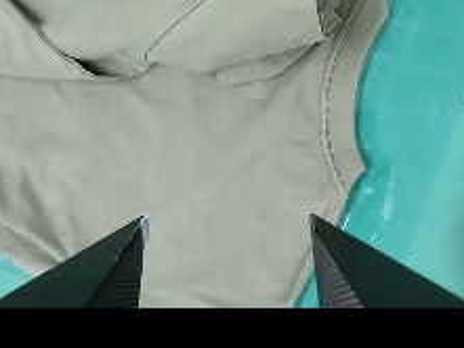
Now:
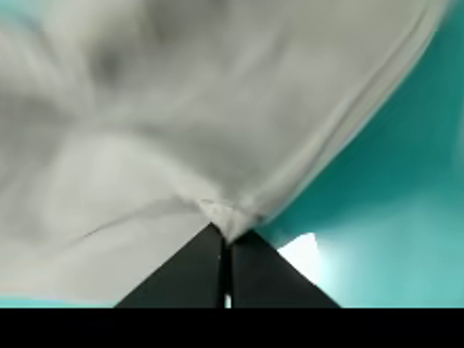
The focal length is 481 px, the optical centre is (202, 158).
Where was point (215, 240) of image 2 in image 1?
on the gripper
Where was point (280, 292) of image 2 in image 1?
on the gripper
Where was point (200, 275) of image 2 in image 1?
on the gripper
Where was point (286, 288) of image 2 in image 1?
on the gripper
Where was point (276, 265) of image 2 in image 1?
on the gripper
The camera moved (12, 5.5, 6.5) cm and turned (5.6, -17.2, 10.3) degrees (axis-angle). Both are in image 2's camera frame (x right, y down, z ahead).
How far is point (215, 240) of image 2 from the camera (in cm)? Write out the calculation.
In image 1: it moves with the camera, so can't triangulate
Depth ~ 14.2 cm
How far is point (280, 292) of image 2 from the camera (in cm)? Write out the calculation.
In image 1: it moves with the camera, so can't triangulate
Depth ~ 10.9 cm
